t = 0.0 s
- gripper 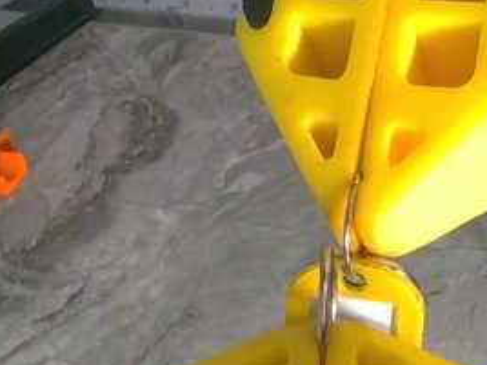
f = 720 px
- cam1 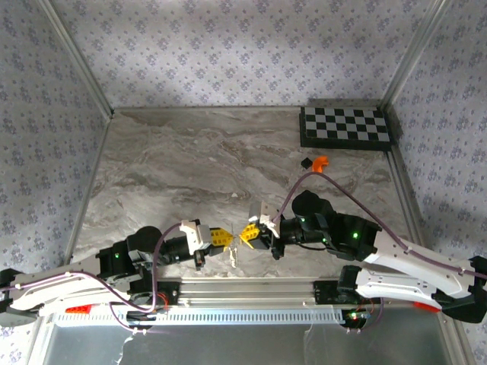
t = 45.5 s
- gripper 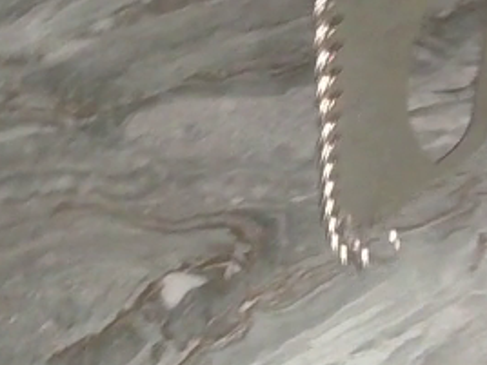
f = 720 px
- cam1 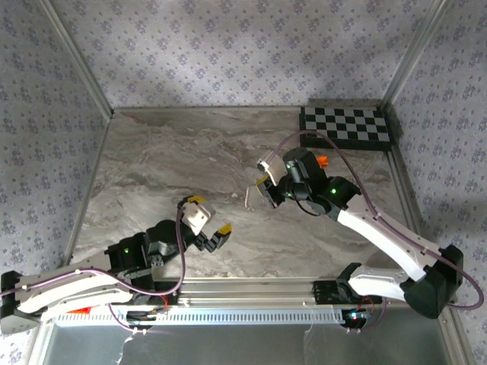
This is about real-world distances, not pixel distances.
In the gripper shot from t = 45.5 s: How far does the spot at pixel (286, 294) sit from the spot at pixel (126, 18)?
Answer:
Approximately 26.0 centimetres.
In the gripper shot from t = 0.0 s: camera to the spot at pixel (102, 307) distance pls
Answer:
It's 47.5 centimetres away.
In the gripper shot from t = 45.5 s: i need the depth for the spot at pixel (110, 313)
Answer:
Roughly 36.2 centimetres.
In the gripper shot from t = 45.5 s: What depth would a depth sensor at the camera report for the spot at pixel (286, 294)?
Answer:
Roughly 35.0 centimetres.
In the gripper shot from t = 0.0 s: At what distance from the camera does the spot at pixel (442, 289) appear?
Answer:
45.4 centimetres.
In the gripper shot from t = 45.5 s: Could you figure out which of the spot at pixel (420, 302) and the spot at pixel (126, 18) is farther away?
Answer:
The farther one is the spot at pixel (126, 18).
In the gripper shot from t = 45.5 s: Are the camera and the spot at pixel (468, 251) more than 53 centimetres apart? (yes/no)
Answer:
No
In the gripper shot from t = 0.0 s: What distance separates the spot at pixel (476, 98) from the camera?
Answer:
It's 9.7 centimetres away.
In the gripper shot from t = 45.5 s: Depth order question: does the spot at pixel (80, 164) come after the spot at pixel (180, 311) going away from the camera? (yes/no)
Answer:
Yes
